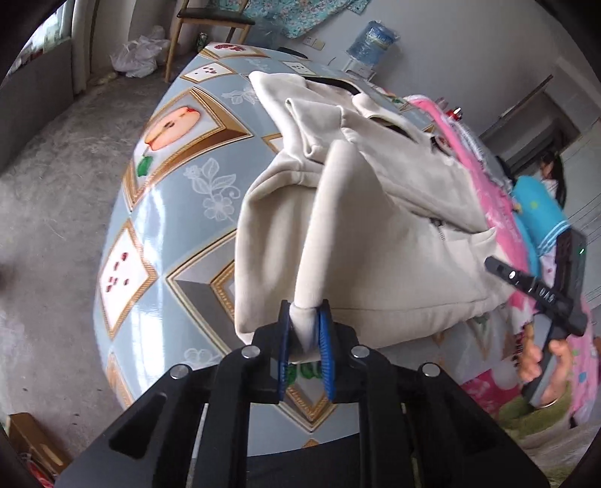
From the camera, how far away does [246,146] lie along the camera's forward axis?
190mm

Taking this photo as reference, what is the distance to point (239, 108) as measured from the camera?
21.1cm

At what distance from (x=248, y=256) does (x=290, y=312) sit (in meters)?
0.047

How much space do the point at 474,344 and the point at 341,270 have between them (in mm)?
250

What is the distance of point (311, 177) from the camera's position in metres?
0.185

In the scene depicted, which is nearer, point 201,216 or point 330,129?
point 201,216

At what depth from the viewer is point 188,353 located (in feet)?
0.358

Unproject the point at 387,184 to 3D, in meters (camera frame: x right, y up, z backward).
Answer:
(0.095, 0.075, -0.230)

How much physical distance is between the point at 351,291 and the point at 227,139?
0.168 meters

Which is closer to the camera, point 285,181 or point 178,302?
point 178,302

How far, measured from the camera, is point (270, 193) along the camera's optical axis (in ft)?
0.547

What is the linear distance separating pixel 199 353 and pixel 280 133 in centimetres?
21.5

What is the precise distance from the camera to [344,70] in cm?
135.7

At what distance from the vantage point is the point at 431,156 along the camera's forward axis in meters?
0.362

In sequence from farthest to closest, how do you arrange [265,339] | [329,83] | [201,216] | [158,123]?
[329,83] → [158,123] → [201,216] → [265,339]

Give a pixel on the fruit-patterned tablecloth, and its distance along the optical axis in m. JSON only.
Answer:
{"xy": [165, 210], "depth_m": 0.141}

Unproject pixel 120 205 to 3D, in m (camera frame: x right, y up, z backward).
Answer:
(-0.162, 0.042, -0.157)

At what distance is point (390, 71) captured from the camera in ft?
4.664
